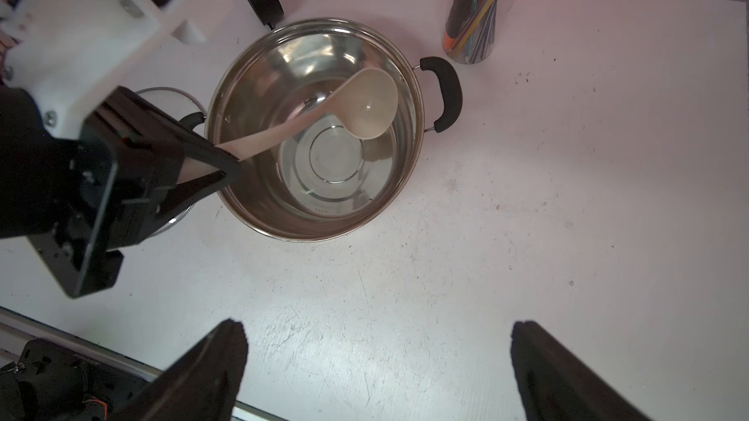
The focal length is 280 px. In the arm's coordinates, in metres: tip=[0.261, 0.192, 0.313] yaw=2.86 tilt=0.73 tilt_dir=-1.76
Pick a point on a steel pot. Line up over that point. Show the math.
Steel pot: pixel (320, 184)
Going straight down, the gripper lands at: (401, 278)
Gap right in the picture ≈ -0.126 m
Gap up in the picture ≈ 0.130 m
Picture right, in the arm's axes = (cos(yaw), sin(yaw)) = (cos(2.86), sin(2.86)) = (-0.961, 0.278)
Picture up, in the arm's axes = (-sin(yaw), cos(yaw)) = (-0.278, -0.961)
Move = gap right × picture right + gap up × picture up = -0.126 × (-0.961, 0.278) + 0.130 × (-0.278, -0.961) = (0.085, -0.160) m
Goal = tip + move = (0.261, 0.192) + (0.085, -0.160) = (0.346, 0.032) m
Length of the move = √(0.085² + (-0.160)²) = 0.181 m
Lined up to begin with (within 0.02 m)? 0.181 ≥ 0.02, so no
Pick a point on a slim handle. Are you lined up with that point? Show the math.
Slim handle: pixel (434, 63)
Going straight down, the gripper lands at: (401, 278)
Gap right in the picture ≈ 0.041 m
Gap up in the picture ≈ 0.228 m
Picture right, in the arm's axes = (cos(yaw), sin(yaw)) = (cos(2.86), sin(2.86)) = (-0.961, 0.278)
Picture up, in the arm's axes = (-sin(yaw), cos(yaw)) = (-0.278, -0.961)
Move = gap right × picture right + gap up × picture up = 0.041 × (-0.961, 0.278) + 0.228 × (-0.278, -0.961) = (-0.103, -0.208) m
Goal = tip + move = (0.261, 0.192) + (-0.103, -0.208) = (0.158, -0.016) m
Length of the move = √((-0.103)² + (-0.208)²) = 0.232 m
Lined up (within 0.02 m)? 0.232 ≥ 0.02, so no
